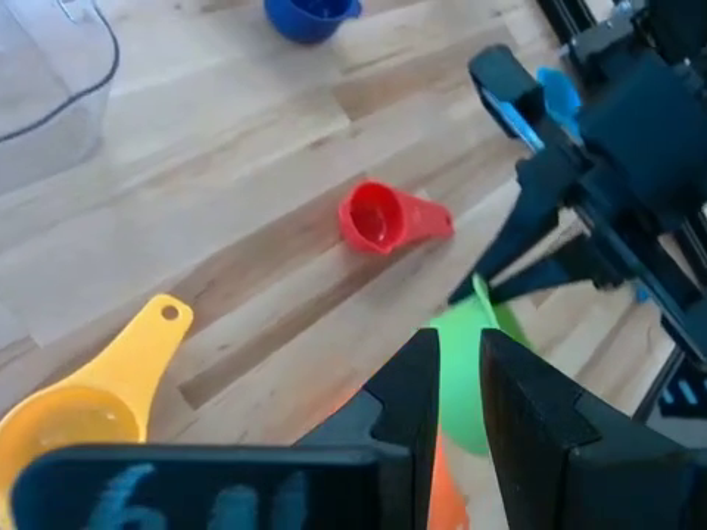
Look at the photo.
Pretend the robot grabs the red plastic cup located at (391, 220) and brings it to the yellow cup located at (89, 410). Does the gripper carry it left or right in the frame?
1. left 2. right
1. left
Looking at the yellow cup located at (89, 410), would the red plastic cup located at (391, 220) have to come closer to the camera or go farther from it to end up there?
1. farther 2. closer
2. closer
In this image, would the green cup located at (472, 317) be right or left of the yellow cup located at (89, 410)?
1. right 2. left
1. right
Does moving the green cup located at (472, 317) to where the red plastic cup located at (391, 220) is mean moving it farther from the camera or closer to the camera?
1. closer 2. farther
2. farther
